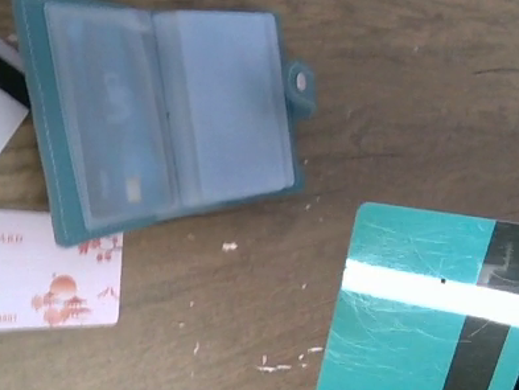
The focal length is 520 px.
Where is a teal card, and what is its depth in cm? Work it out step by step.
Position in the image: (445, 291)
Edge pixels: (330, 331), (517, 375)
Size in the image = √((517 - 330)² + (375 - 331)²) = 192 px
True size ≈ 5.3 cm
Depth = focal length · true size / size in the image = 520 · 5.3 / 192 = 14.4 cm
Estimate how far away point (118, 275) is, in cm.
26.2
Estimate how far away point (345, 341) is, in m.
0.137
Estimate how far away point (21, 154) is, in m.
0.234
